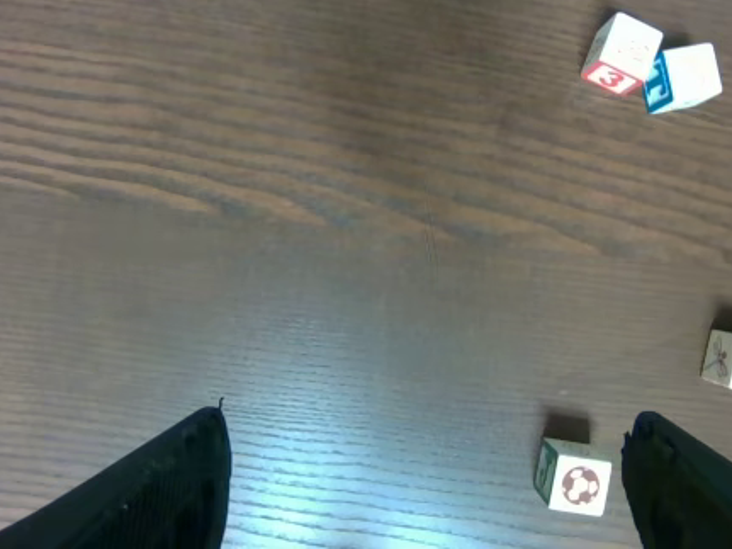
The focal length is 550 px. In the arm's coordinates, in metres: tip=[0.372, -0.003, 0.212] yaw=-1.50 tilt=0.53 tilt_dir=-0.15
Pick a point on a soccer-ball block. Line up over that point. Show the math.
Soccer-ball block: pixel (573, 464)
Going straight down, the gripper lands at: (376, 326)
Gap right in the picture ≈ 0.103 m
Gap up in the picture ≈ -0.069 m
Picture right, in the arm's axes = (cos(yaw), sin(yaw)) = (cos(-1.50), sin(-1.50)) = (0.071, -0.997)
Picture up, in the arm's axes = (-sin(yaw), cos(yaw)) = (0.997, 0.071)
Move = gap right × picture right + gap up × picture up = 0.103 × (0.071, -0.997) + (-0.069) × (0.997, 0.071) = (-0.061, -0.108) m
New position = tip + move = (0.372, -0.003) + (-0.061, -0.108) = (0.311, -0.111) m
Distance to move = √((-0.061)² + (-0.108)²) = 0.124 m
Already lined up (within 0.02 m)? 0.124 ≥ 0.02, so no
